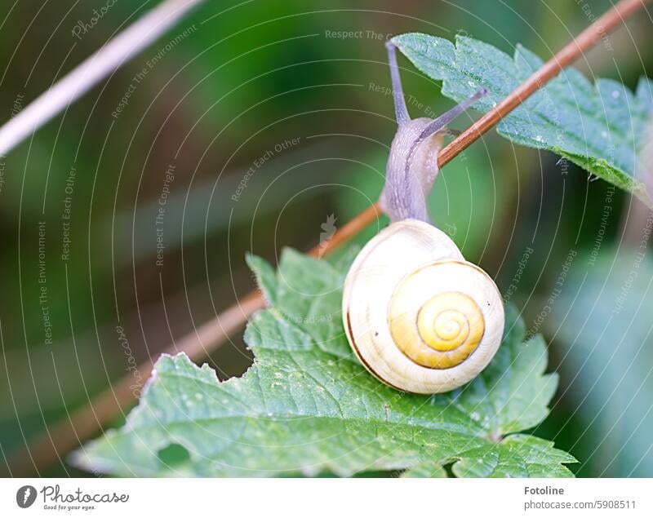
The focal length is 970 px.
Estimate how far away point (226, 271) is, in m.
0.167
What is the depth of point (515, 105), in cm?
12.0
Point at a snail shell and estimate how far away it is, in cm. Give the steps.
Position in the image: (420, 310)
Edge pixels: (376, 236), (464, 382)
Apparent size = √((464 − 376)² + (382 − 236)²) = 170 px
True size ≈ 2.0 cm
Depth = focal length × true size / apparent size = 970 × 2.0 / 170 = 11.4 cm
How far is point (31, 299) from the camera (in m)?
0.160
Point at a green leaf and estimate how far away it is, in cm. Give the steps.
Position in the image: (330, 405)
Edge pixels: (81, 449), (546, 405)
Apparent size = √((546 − 81)² + (449 − 405)²) = 467 px
True size ≈ 5.5 cm
Depth = focal length × true size / apparent size = 970 × 5.5 / 467 = 11.4 cm
